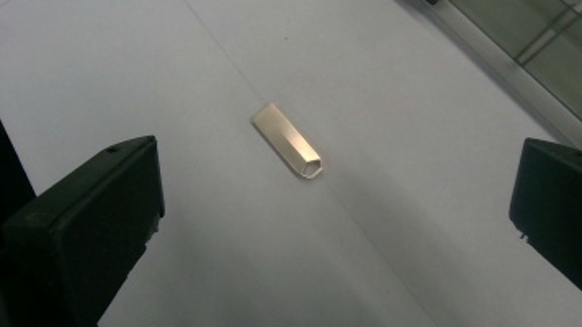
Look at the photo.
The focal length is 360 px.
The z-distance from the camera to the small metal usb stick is 16 cm.
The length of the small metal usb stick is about 4 cm.
